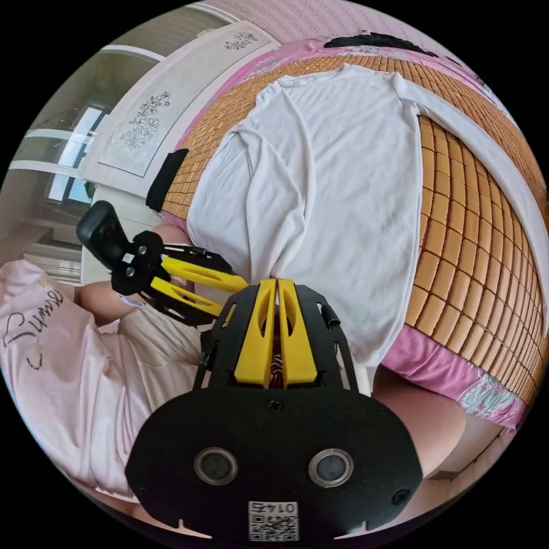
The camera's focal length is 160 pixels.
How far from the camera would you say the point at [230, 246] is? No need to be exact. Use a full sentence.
The point at [230, 246] lies at roughly 288 millimetres from the camera.
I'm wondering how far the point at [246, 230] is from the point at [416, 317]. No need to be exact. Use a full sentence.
Taking depth into account, the point at [416, 317] and the point at [246, 230] are 276 millimetres apart.
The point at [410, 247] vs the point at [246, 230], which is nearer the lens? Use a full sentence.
Of the point at [410, 247] and the point at [246, 230], the lower depth value goes to the point at [410, 247].
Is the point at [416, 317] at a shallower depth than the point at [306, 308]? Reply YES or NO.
NO
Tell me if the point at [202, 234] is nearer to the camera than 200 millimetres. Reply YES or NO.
NO
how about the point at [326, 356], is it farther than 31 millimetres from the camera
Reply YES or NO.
YES
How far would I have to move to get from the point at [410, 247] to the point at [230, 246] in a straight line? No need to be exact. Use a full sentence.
The 3D distance between the point at [410, 247] and the point at [230, 246] comes to 279 millimetres.
